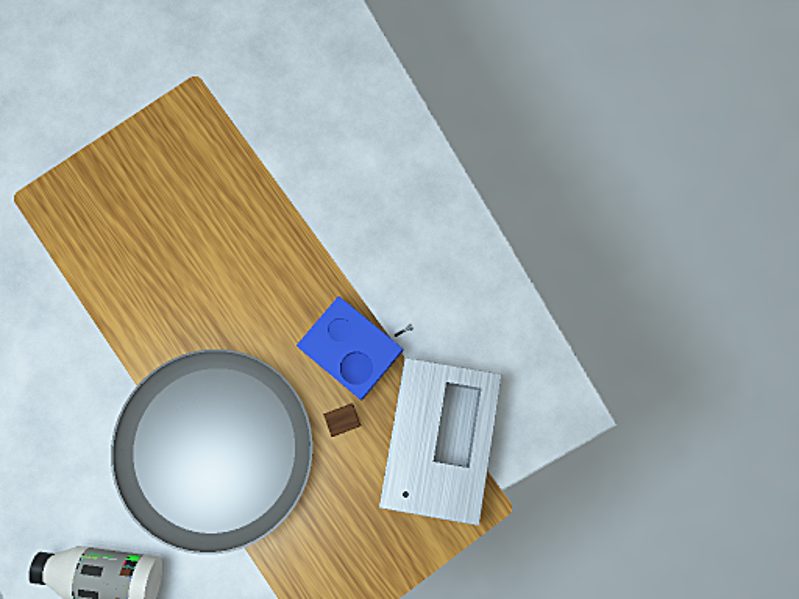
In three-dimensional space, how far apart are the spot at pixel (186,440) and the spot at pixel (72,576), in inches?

6.4

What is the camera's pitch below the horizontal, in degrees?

80

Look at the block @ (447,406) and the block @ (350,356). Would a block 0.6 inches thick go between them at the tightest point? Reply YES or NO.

NO

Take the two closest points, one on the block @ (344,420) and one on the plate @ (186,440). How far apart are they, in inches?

0.6

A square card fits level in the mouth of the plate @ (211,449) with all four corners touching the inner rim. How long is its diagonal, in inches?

8.0

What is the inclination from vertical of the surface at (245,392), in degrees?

90

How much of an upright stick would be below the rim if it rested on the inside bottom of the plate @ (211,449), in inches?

0.4

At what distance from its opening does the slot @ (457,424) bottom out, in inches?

1.4

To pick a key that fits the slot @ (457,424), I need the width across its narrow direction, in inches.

1.4

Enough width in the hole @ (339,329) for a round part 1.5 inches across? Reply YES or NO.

NO

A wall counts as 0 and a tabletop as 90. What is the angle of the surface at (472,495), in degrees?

90

